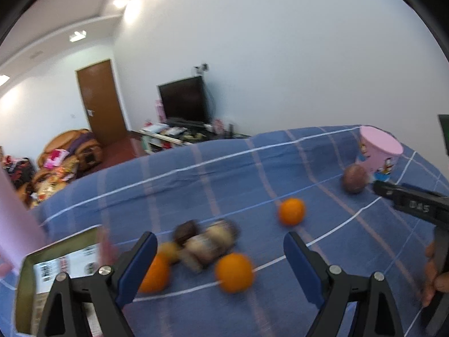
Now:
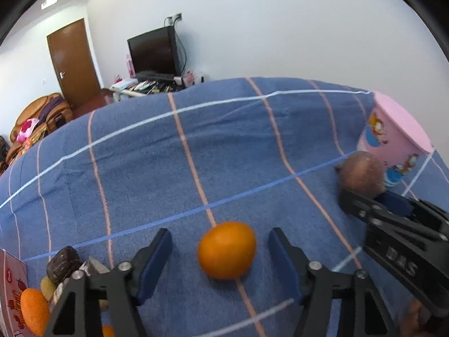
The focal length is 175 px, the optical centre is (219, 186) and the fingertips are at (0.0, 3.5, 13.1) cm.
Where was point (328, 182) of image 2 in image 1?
[337, 185]
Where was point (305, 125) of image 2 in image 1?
[320, 155]
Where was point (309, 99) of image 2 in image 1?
[321, 139]
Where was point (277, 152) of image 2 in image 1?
[305, 172]
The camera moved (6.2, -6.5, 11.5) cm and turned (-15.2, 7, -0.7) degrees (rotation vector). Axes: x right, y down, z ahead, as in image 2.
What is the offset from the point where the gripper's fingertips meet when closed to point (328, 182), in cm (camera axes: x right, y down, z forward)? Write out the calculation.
Match in image 1: (337, 185)
Lens distortion: noticeable, but triangulation still works here
With the camera's turn undone = (337, 185) rotated by (15.2, -7, 0.7) degrees = (312, 140)
Disparity in y = 140 - 182 = -42 px
Pixels from centre = 140 - 186 = -46 px
Depth = (focal length * move down - pixels from centre * move ahead) / disparity = (175 * (-6.5) - (-46) * 11.5) / (-42) = (-1137.5 - (-529)) / (-42) = -608.5 / (-42) = 14.5 cm
Right of the camera ~ 10.5 cm
Down from the camera ~ -0.4 cm
From the fingertips = (right, down, depth) - fingertips = (10.5, -0.4, 14.5) - (0.0, 3.5, 13.1) = (10.5, -3.9, 1.4) cm
Between the fingers? no
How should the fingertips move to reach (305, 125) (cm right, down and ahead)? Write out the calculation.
Match in image 1: (320, 155)
Lens distortion: too large to triangulate
Depth ~ 16.8 cm
Right of the camera ~ 9.6 cm
Down from the camera ~ -6.8 cm
From the fingertips = (right, down, depth) - fingertips = (9.6, -6.8, 16.8) - (0.0, 3.5, 13.1) = (9.6, -10.3, 3.7) cm
Between the fingers? no
